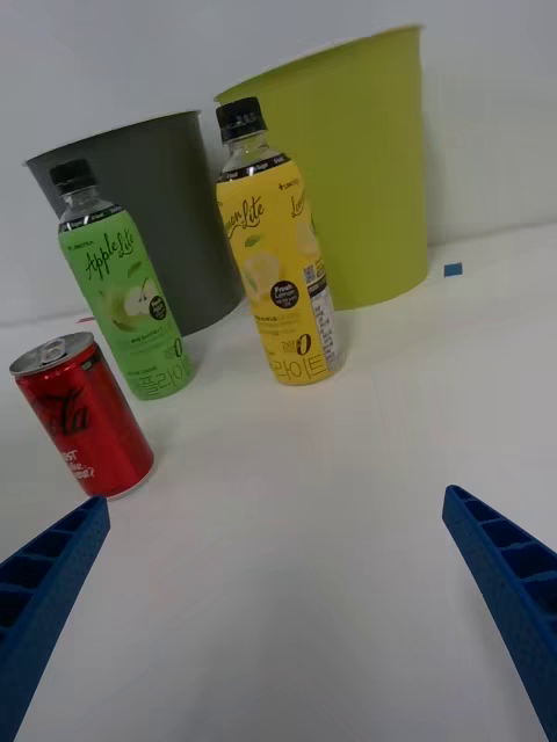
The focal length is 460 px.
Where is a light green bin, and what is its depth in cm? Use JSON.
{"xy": [354, 130], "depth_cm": 39.1}
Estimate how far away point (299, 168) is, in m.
0.411
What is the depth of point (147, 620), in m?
0.219
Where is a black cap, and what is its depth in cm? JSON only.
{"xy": [243, 117], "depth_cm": 29.2}
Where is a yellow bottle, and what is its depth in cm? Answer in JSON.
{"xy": [263, 206], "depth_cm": 30.3}
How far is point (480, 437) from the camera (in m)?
0.264
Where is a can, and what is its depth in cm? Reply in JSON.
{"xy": [74, 392], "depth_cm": 27.1}
